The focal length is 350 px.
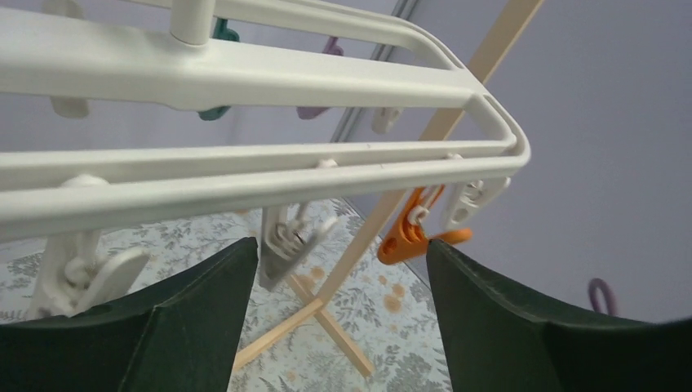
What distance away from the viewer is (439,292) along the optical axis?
0.433 ft

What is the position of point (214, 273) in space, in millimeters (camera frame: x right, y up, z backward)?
(-39, -22, -103)

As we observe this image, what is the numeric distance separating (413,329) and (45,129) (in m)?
0.644

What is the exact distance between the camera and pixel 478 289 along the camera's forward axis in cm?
9.4

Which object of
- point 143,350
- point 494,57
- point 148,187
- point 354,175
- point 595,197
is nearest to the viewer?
point 143,350

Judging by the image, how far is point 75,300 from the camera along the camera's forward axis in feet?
0.341

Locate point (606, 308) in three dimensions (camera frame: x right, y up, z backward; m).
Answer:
(0.465, -0.195, -0.623)

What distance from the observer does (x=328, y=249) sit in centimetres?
72.6

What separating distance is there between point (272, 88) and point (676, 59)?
2.042 ft

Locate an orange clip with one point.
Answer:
(404, 233)

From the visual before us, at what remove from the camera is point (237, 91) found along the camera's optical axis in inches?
5.24

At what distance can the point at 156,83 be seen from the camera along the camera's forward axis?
11.5 cm

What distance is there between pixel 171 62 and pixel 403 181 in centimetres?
9.4

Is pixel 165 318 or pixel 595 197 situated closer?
pixel 165 318

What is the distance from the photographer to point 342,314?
24.72 inches

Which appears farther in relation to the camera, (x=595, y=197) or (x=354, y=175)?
(x=595, y=197)

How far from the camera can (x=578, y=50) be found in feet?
1.827

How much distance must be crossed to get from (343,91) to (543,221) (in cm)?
62.2
